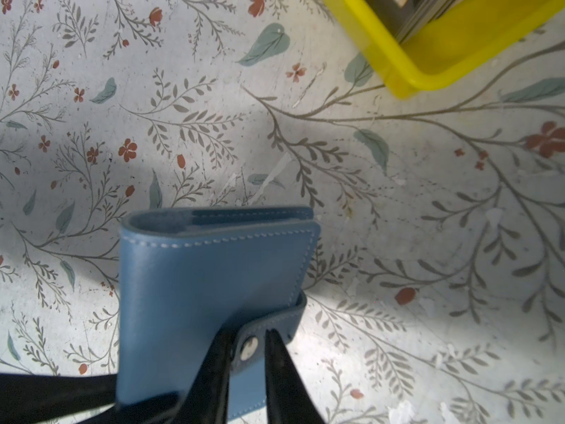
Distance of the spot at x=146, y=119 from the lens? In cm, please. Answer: That's 16.2 centimeters.
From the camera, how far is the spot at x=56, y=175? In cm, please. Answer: Roughly 17.8 centimeters.
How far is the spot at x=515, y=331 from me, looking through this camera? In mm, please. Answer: Close to 132 millimeters.
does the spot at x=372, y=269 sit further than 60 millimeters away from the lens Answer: yes
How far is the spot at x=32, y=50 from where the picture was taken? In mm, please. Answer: Maybe 180 millimeters.
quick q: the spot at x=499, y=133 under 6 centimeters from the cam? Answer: no
